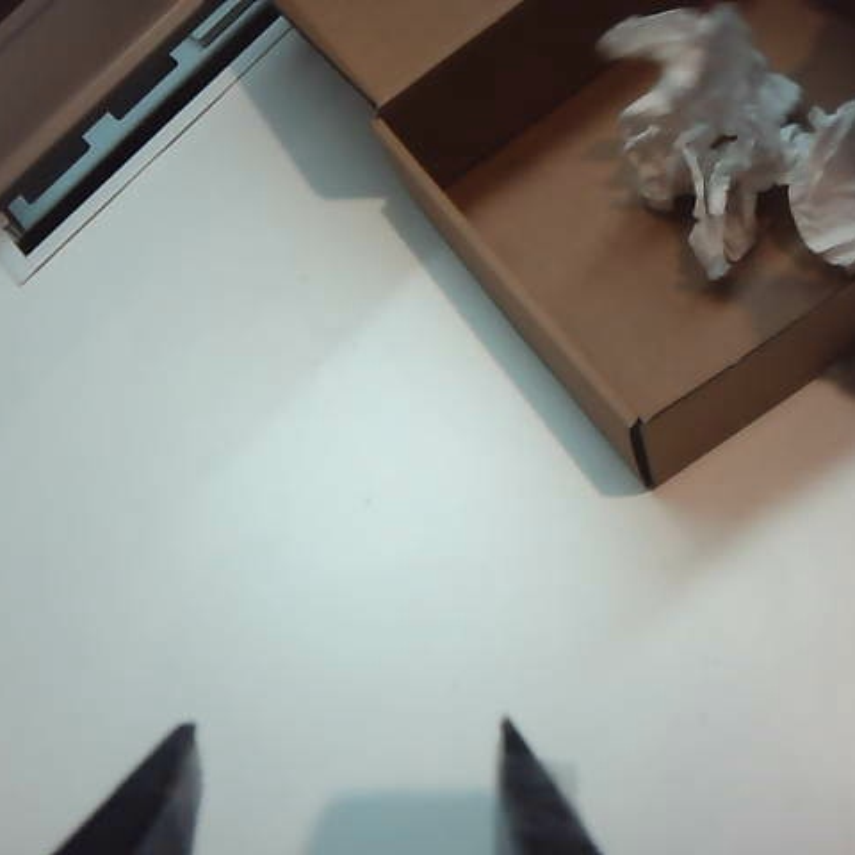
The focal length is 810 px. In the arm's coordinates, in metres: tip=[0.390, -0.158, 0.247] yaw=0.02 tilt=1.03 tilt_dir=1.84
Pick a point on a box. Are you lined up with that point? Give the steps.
Box: pixel (494, 97)
Spot straight below the gripper: (628, 819)
Gap right in the picture: about -0.024 m
Gap up in the picture: about 0.294 m
Picture right, in the arm's axes = (cos(yaw), sin(yaw)) = (cos(0.02), sin(0.02)) = (1.000, 0.020)
Picture up, in the arm's axes = (-sin(yaw), cos(yaw)) = (-0.020, 1.000)
Move = gap right * picture right + gap up * picture up = -0.024 * (1.000, 0.020) + 0.294 * (-0.020, 1.000) = (-0.030, 0.294) m
New position = tip + move = (0.390, -0.158) + (-0.030, 0.294) = (0.360, 0.136) m
Length of the move = sqrt((-0.030)^2 + 0.294^2) = 0.296 m
Lined up (within 0.02 m)? 0.296 >= 0.02, so no
